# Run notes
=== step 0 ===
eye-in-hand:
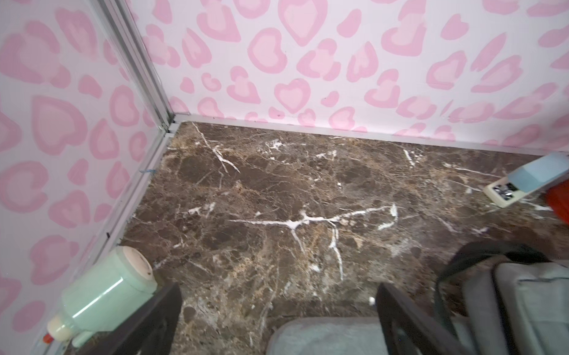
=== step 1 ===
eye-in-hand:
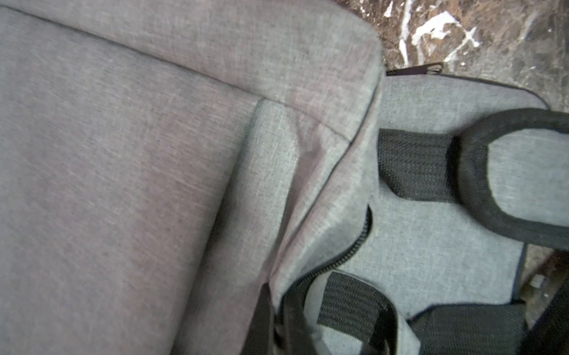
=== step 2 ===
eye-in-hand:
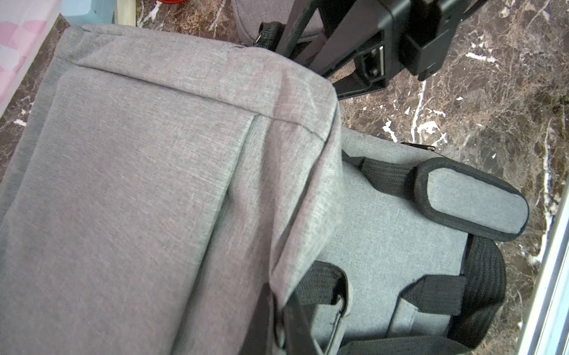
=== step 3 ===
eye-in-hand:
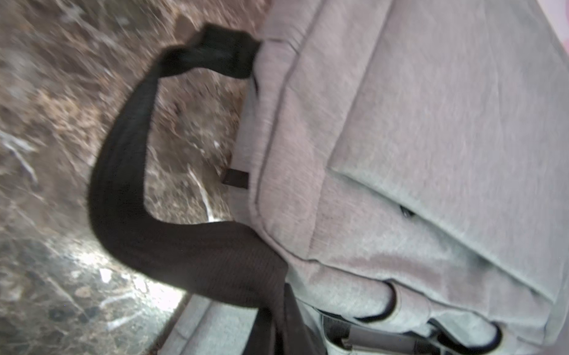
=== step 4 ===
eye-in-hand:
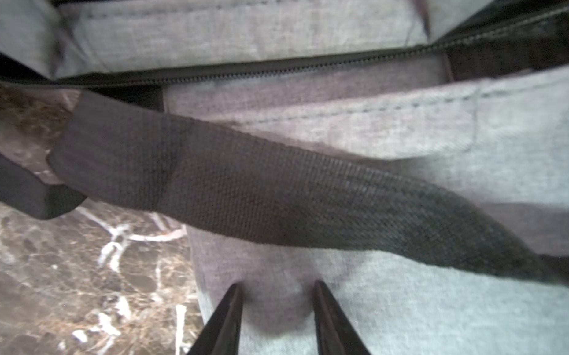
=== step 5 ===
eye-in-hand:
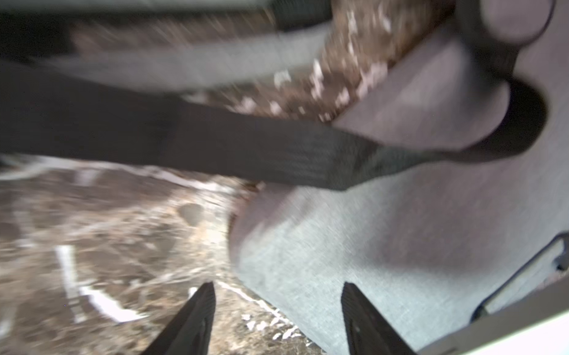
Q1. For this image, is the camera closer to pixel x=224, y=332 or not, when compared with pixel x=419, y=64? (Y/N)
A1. N

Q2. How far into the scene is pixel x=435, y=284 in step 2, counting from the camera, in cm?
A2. Close to 21.7 cm.

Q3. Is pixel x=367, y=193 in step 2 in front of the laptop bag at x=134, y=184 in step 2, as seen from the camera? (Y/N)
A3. N

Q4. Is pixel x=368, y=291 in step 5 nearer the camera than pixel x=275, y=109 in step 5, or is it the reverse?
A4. The closer one is pixel x=275, y=109 in step 5.

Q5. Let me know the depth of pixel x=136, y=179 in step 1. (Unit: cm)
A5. The camera is 10.0 cm from pixel x=136, y=179 in step 1.

